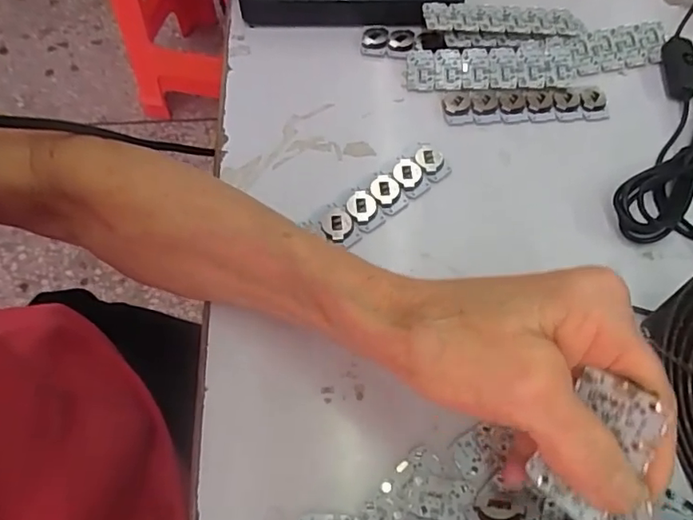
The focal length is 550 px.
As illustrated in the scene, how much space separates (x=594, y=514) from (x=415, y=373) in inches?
2.98

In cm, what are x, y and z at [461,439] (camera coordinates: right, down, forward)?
(5.4, 8.4, 25.1)

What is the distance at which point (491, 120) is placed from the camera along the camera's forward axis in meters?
0.354

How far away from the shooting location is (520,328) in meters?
0.168

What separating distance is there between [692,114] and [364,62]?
220 mm

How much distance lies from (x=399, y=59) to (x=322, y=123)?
2.96 inches

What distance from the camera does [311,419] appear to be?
0.264 metres

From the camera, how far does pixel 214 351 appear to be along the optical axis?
28.0 centimetres

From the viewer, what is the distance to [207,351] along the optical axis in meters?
0.281

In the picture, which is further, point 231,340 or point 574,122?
point 574,122

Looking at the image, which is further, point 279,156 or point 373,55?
point 373,55

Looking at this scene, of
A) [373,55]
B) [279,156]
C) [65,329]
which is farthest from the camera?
[65,329]

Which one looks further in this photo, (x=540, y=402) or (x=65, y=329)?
(x=65, y=329)

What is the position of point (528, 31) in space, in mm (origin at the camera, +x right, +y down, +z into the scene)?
(123, -153, 374)

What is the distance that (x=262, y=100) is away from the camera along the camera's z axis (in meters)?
0.370

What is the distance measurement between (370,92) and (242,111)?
0.084 m

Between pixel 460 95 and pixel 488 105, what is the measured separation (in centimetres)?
1.9

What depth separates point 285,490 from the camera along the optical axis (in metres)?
0.247

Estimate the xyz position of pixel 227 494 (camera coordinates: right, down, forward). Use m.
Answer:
(-0.053, 0.105, 0.247)

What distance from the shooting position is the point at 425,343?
180 millimetres

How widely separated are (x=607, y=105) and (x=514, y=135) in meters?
0.069

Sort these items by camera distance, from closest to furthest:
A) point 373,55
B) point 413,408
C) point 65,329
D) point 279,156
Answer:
point 413,408 < point 279,156 < point 373,55 < point 65,329

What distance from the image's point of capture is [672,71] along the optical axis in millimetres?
364
